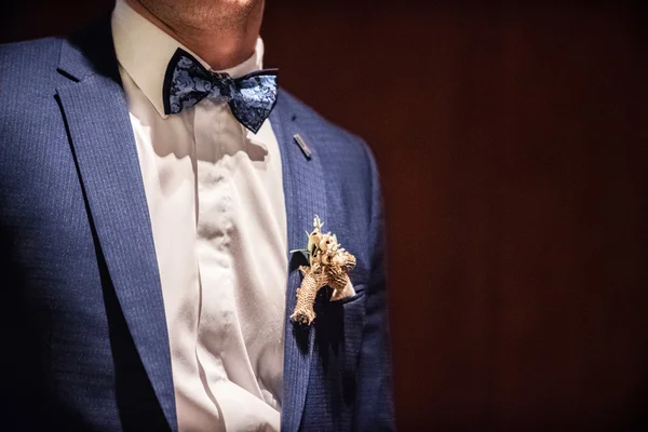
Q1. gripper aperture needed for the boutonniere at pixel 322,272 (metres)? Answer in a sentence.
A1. The breadth of the boutonniere at pixel 322,272 is about 0.05 metres.

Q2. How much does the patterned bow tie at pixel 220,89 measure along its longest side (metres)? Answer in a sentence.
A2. Based on the photo, the length of the patterned bow tie at pixel 220,89 is estimated at 0.11 metres.

